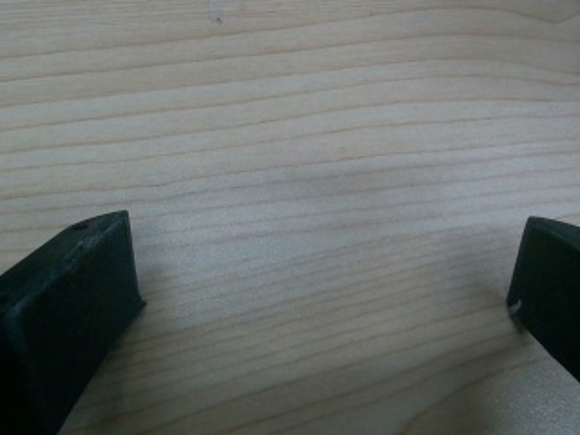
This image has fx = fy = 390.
<question>What's the distance to the surface at (466, 318) from the camera position? Round it. Spell it out.</question>
<answer>Ten centimetres.</answer>
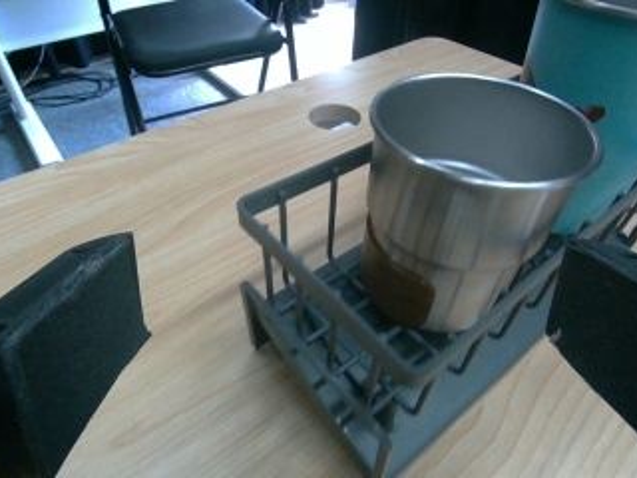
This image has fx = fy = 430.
<question>What's the distance to the surface at (50, 144) from the camera position? Round it. Spell it out.</question>
<answer>One hundred thirty-five centimetres.</answer>
